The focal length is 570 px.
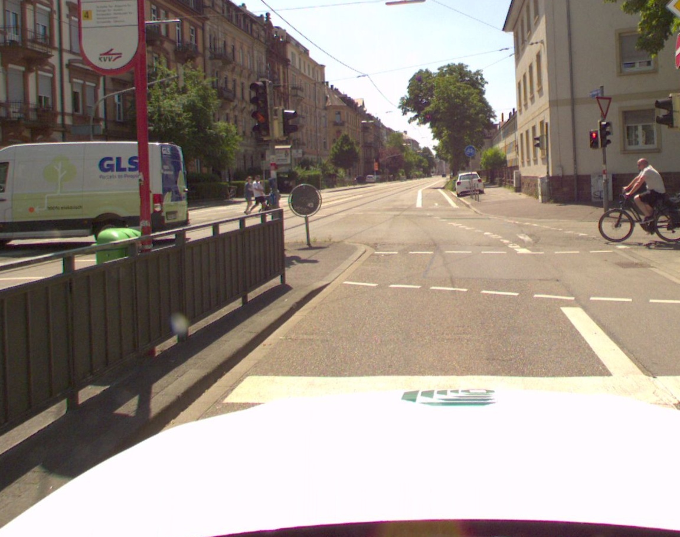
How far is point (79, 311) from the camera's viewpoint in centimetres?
408

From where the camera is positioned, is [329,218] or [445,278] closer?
[445,278]

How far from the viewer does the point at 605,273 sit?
827 centimetres

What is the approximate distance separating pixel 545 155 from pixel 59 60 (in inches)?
1081

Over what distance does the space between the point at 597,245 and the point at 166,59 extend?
42280 millimetres

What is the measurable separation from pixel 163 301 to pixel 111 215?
10.7 meters

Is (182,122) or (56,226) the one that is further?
(182,122)

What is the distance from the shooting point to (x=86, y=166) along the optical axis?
1478 centimetres

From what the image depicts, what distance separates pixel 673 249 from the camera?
9987 millimetres

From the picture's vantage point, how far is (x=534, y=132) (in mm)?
26604

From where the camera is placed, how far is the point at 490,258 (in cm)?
1005

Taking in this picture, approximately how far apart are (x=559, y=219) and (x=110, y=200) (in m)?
12.7

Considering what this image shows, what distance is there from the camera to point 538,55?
23.5m

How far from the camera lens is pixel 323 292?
7.80 meters

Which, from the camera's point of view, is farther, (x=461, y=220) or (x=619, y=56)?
(x=619, y=56)

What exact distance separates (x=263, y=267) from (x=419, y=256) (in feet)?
13.4

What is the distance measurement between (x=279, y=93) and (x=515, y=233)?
63740 mm

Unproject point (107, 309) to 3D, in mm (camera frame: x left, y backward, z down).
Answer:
(1515, -4314, 237)

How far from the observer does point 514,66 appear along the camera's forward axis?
3230 cm

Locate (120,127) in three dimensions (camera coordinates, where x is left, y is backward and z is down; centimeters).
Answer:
(1420, -4024, -947)

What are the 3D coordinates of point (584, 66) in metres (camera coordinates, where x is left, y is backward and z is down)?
(-9.62, -20.42, -7.71)

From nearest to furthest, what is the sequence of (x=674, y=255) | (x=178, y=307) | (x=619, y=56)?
(x=178, y=307) < (x=674, y=255) < (x=619, y=56)

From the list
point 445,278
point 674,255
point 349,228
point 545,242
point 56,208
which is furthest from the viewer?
point 349,228
